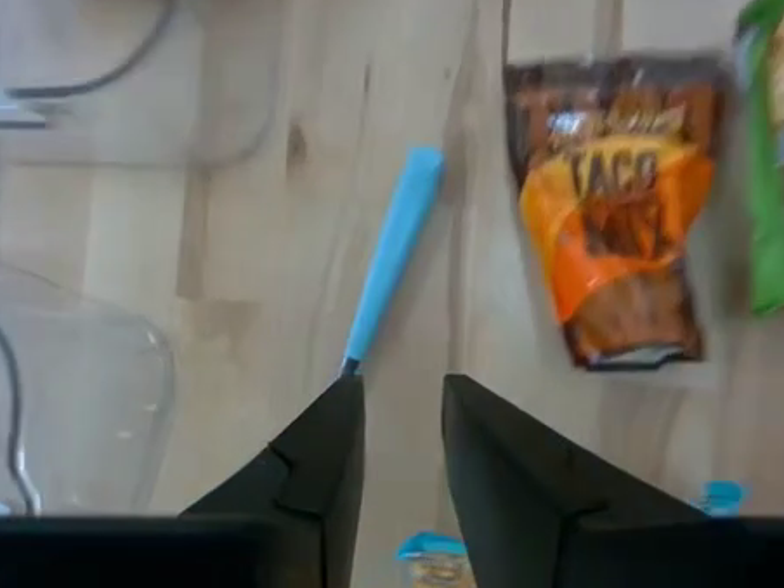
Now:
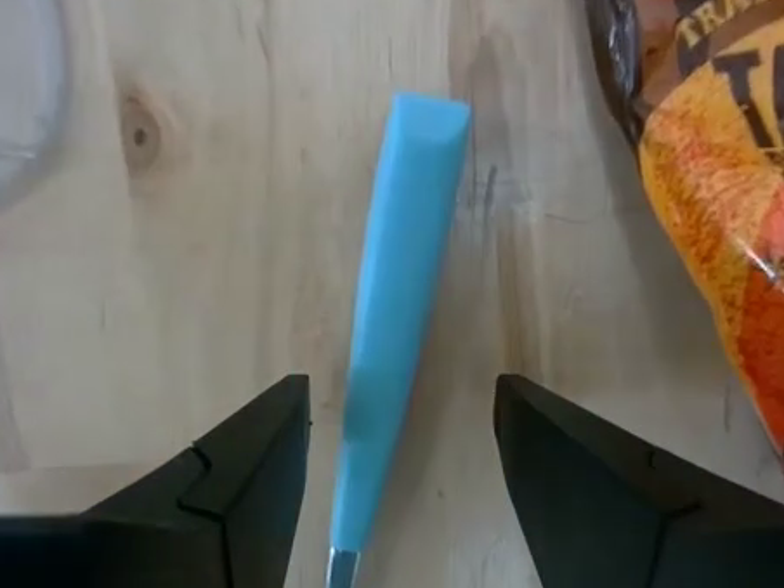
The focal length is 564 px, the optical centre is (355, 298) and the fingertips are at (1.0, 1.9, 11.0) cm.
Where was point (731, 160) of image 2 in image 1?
[560, 196]
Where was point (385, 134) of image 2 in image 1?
[404, 164]
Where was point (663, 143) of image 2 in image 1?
[533, 186]
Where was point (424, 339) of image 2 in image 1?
[407, 262]
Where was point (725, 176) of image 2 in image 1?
[555, 202]
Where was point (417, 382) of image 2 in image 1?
[402, 286]
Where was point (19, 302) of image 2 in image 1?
[221, 217]
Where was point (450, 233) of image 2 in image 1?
[428, 208]
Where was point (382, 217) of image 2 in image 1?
[396, 204]
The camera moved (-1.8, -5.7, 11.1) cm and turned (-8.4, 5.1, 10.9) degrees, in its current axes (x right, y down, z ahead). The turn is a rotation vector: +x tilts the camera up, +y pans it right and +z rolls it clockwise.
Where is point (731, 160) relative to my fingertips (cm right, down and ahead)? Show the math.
Same point in image 1: (560, 196)
Lens distortion: small
Without the rotation = (560, 196) rotated by (8.4, -5.1, -10.9) degrees = (481, 79)
Shift in x = 481 - 731 = -250 px
Pixels from centre = 481 - 355 = 126 px
Depth = (focal length · move right - pixels from centre · move ahead) / shift = (564 · (-1.8) - 126 · 11.1) / (-250) = (-1015.2 - 1398.6) / (-250) = -2413.8 / (-250) = 9.7 cm
Right of the camera = (x - centre x) · depth / focal length = (731 - 355) · 9.7 / 564 = 6.5 cm
Down from the camera = (y - centre y) · depth / focal length = (160 - 298) · 9.7 / 564 = -2.4 cm
Offset = (right, down, depth) - fingertips = (6.5, -2.4, 9.7) - (1.0, 1.9, 11.0) = (5.5, -4.3, -1.3) cm
Between the fingers? no
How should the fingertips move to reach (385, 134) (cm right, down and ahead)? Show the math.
Same point in image 1: (404, 164)
Lens distortion: small
Without the rotation = (404, 164) rotated by (8.4, -5.1, -10.9) degrees = (320, 71)
Shift in x = 320 - 385 = -65 px
Pixels from centre = 320 - 355 = -35 px
Depth = (focal length · move right - pixels from centre · move ahead) / shift = (564 · (-1.8) - (-35) · 11.1) / (-65) = (-1015.2 - (-388.5)) / (-65) = -626.7 / (-65) = 9.6 cm
Right of the camera = (x - centre x) · depth / focal length = (385 - 355) · 9.6 / 564 = 0.5 cm
Down from the camera = (y - centre y) · depth / focal length = (134 - 298) · 9.6 / 564 = -2.8 cm
Offset = (right, down, depth) - fingertips = (0.5, -2.8, 9.6) - (1.0, 1.9, 11.0) = (-0.5, -4.7, -1.4) cm
Between the fingers? no
